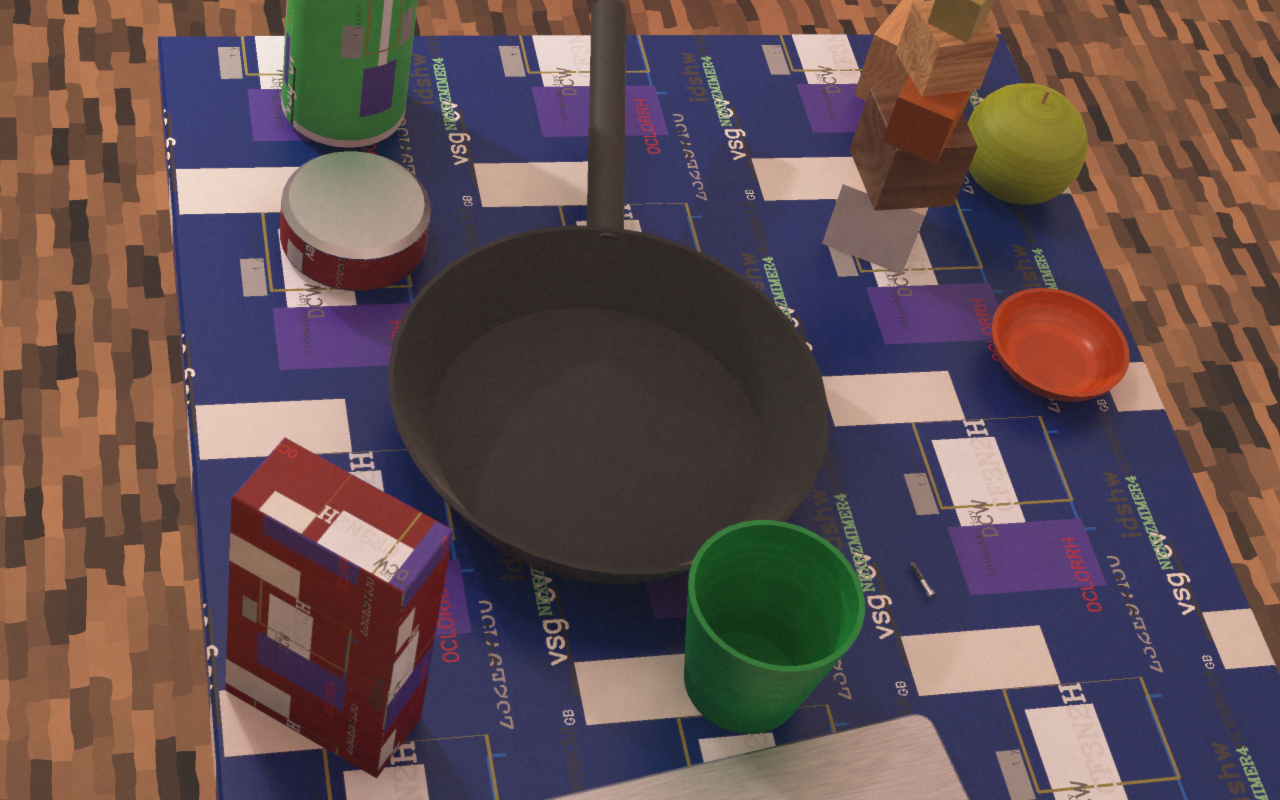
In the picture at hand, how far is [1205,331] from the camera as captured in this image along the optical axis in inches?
95.99

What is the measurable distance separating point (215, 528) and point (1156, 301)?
1.61 m

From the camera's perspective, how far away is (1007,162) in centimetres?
128.9

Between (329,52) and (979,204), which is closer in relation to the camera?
(329,52)

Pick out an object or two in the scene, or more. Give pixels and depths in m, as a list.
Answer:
- cube (905, 170): 1.211 m
- cup (768, 619): 1.081 m

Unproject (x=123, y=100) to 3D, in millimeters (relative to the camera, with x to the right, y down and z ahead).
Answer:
(-587, -340, 2376)

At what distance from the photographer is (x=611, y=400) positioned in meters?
1.17

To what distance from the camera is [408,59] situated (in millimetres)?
1240

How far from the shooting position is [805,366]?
116.3cm

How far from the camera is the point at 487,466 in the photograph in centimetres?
112.9

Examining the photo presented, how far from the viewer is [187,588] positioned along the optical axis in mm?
1988

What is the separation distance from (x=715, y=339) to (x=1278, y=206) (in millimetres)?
1597

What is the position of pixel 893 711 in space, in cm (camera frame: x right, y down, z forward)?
(13.1, 16.1, 108.0)

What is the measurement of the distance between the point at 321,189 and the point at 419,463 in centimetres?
20.7

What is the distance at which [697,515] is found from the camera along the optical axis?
44.57 inches

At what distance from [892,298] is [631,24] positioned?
4.630 feet

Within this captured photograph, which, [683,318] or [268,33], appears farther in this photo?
[268,33]

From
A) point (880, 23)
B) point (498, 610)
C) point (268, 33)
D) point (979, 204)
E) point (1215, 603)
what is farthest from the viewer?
point (880, 23)
